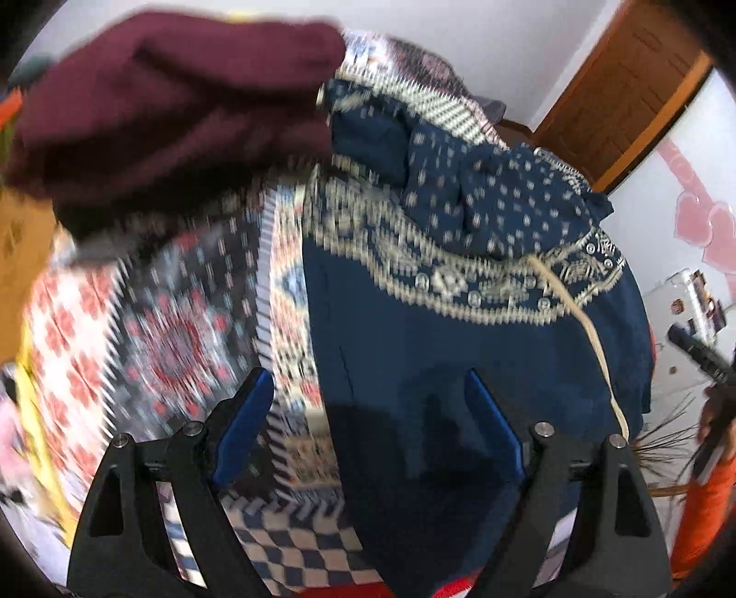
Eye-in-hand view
Between the maroon garment located at [175, 111] and the spot at pixel [166, 259], what's the distance?
13.2 cm
Which would the camera see as farther away: the spot at pixel [378, 442] or the patterned cover located at [175, 331]?
the patterned cover located at [175, 331]
Say whether the spot at pixel [247, 251] sits closer to the lens than the maroon garment located at [175, 111] does.
no
What's the camera's distance to the spot at pixel [264, 314]?
19.3 cm
Compute the depth of the spot at pixel [387, 398] in camera coordinates.
17.0 cm
Judge whether the spot at pixel [448, 69] lies more than 30 cm away from the camera.
yes
I'd like the distance from the camera to the spot at pixel [297, 356].
18.5 cm
